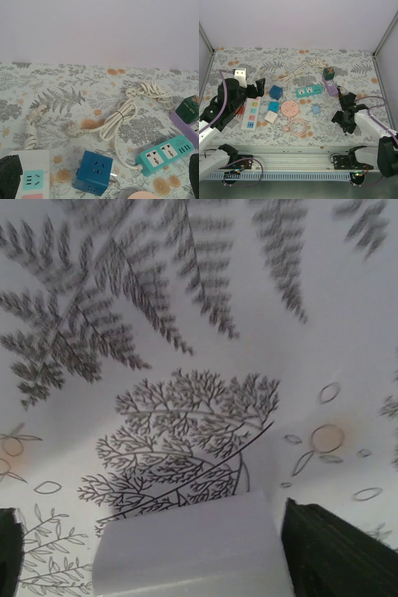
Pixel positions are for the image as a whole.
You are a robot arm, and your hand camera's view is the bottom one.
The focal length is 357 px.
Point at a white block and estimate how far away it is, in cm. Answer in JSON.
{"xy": [189, 547], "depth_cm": 9.2}
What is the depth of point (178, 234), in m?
0.089
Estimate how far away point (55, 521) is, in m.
0.121
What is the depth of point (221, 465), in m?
0.109
